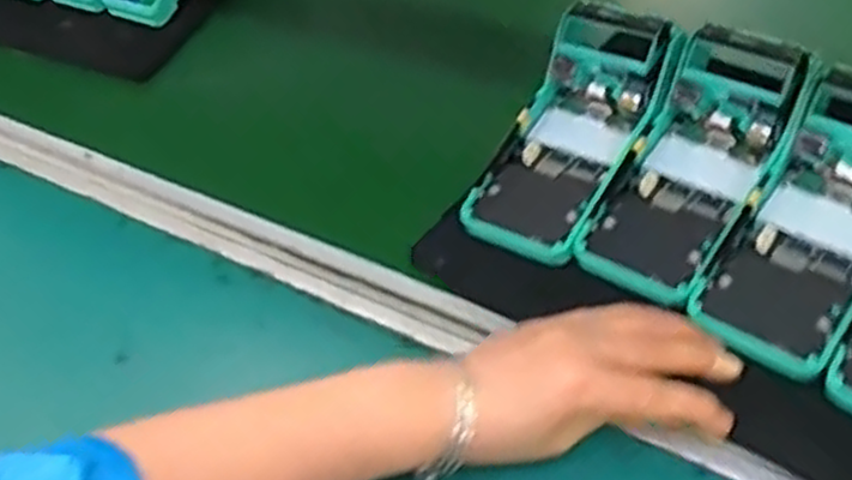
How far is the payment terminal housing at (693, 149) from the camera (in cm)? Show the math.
Edges: (766, 36), (623, 291)
Real span ≈ 17.4 cm
Apparent span = sqrt((766 - 623)^2 + (291 - 36)^2) = 292 px
Focal length ≈ 870 px
Distance = focal length * real span / apparent span = 870 * 17.4 / 292 = 51.8 cm
